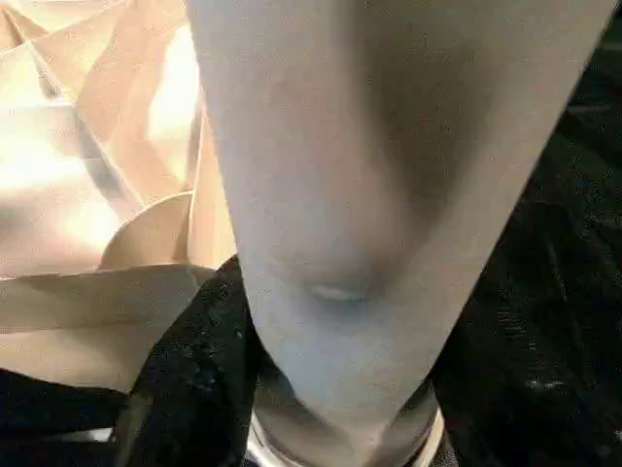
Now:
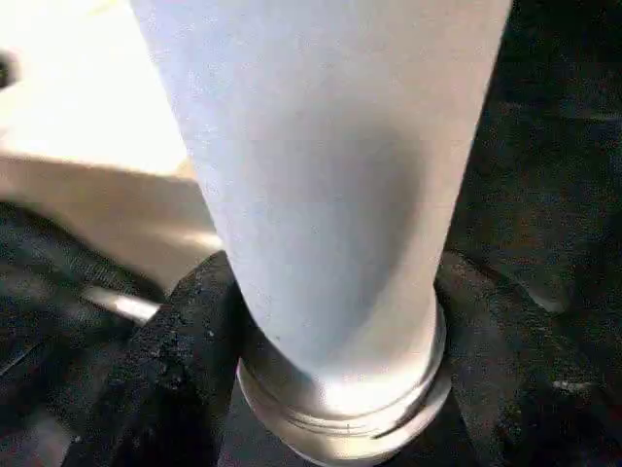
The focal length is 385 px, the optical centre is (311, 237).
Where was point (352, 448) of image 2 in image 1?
out of view
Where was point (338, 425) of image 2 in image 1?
out of view
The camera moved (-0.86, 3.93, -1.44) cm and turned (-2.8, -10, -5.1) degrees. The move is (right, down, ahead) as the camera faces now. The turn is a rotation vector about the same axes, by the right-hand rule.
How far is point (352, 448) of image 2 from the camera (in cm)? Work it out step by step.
In image 1: out of view, so can't triangulate
Estimated depth ≈ 8.8 cm
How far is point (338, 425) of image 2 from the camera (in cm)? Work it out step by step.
In image 1: out of view, so can't triangulate
Estimated depth ≈ 8.6 cm
